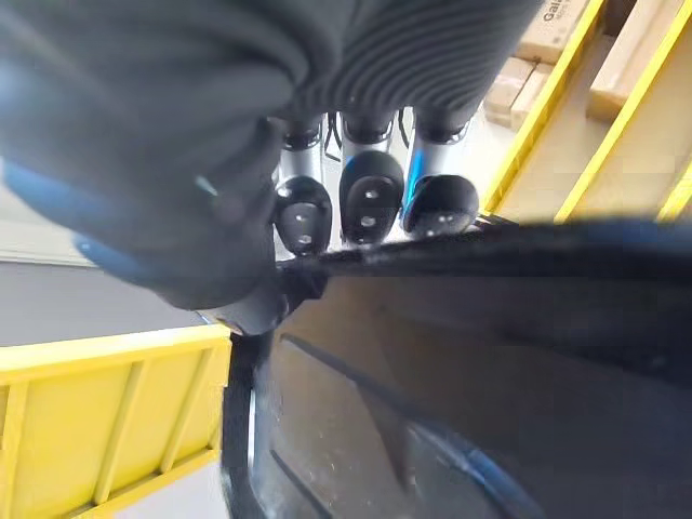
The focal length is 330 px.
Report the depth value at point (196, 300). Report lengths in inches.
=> 2.9 in
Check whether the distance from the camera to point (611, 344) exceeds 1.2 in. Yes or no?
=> yes
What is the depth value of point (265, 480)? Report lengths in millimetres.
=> 103 mm
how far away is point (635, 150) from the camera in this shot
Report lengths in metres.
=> 0.792 m
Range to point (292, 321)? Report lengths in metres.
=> 0.094 m
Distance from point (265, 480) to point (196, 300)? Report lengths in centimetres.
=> 6.8 cm
